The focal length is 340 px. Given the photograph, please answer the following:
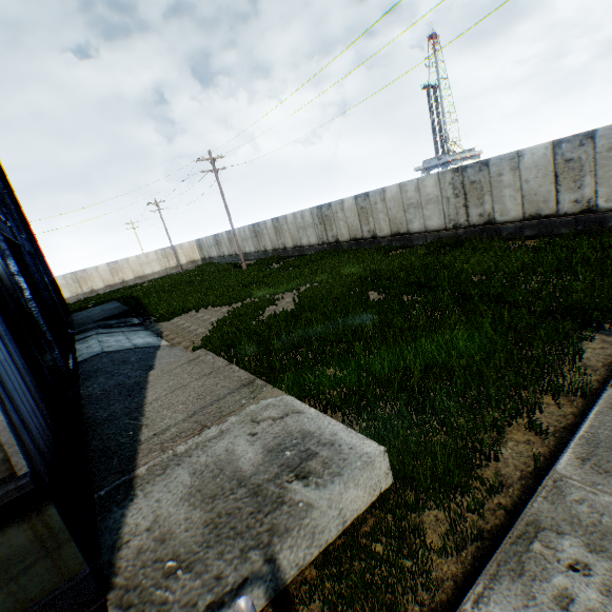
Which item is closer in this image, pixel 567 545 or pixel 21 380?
pixel 567 545

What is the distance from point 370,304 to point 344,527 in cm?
805

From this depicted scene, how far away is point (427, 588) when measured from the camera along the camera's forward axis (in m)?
3.16

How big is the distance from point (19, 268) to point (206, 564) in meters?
9.90

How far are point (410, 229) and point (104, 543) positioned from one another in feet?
62.5

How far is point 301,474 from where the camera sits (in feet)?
13.3

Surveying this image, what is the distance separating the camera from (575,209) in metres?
13.1

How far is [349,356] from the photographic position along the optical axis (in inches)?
318

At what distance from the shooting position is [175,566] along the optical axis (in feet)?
10.9

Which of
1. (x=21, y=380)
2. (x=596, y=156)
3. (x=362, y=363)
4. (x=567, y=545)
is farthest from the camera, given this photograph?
(x=596, y=156)

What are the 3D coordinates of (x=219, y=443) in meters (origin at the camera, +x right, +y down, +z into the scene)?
(-1.29, 2.06, 5.05)

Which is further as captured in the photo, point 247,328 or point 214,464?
point 247,328

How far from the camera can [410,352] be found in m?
7.08

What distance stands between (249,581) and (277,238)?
29498 millimetres

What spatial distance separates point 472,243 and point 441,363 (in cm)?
1089

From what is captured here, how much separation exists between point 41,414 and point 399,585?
5875 mm

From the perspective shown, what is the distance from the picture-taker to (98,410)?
7.36 m

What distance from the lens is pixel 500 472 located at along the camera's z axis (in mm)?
4176

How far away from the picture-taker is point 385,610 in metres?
2.93

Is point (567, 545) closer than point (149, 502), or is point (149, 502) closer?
point (567, 545)

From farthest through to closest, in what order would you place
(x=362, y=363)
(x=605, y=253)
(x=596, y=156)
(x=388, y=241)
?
(x=388, y=241)
(x=596, y=156)
(x=605, y=253)
(x=362, y=363)

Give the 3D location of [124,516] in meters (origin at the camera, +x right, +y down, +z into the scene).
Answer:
(-2.21, 2.57, 4.12)

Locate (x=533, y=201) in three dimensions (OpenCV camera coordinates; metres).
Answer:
(9.54, -4.38, 14.15)
